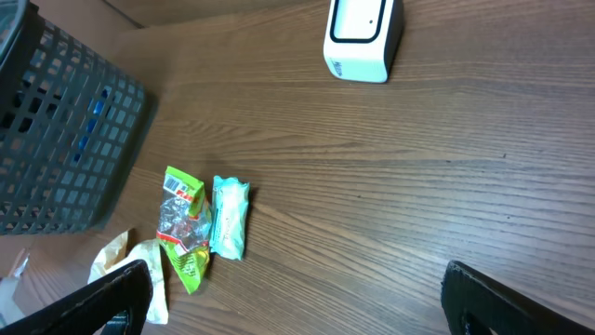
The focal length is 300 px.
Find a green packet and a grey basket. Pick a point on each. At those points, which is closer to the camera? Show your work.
Green packet: at (184, 209), depth ≈ 47.2 cm
Grey basket: at (75, 113), depth ≈ 54.8 cm
Compare the depths: 47.2 < 54.8
Answer: green packet
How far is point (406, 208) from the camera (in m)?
0.37
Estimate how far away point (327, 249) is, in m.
0.40
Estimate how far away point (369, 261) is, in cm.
37.2
